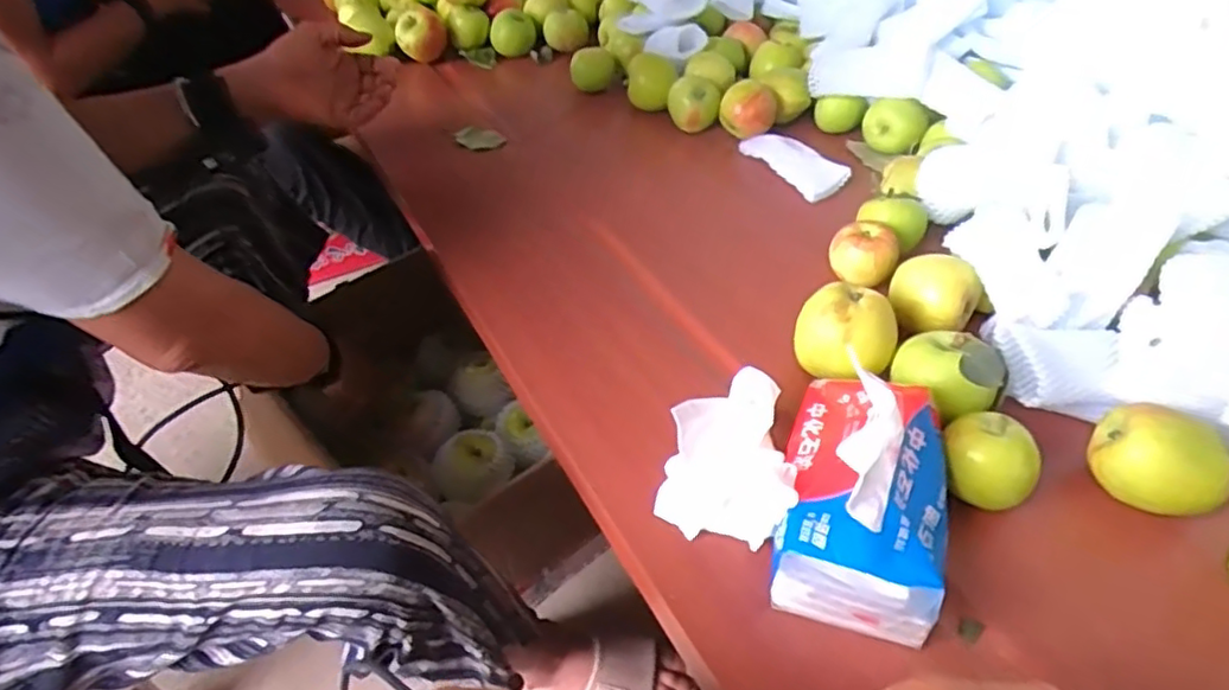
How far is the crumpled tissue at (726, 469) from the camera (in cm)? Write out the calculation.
Edges: (751, 366), (751, 551)
Physical size ≈ 12.2 cm
Apparent size = 551 − 366 = 185 px
Focal length ≈ 720 px
Depth = focal length × physical size ÷ apparent size = 720 × 12.2 ÷ 185 = 47.5 cm
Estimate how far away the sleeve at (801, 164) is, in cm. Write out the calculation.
Edges: (743, 140), (839, 190)
Physical size ≈ 11.7 cm
Apparent size = √((839 − 743)² + (190 − 140)²) = 108 px
Depth = focal length × physical size ÷ apparent size = 720 × 11.7 ÷ 108 = 78.0 cm
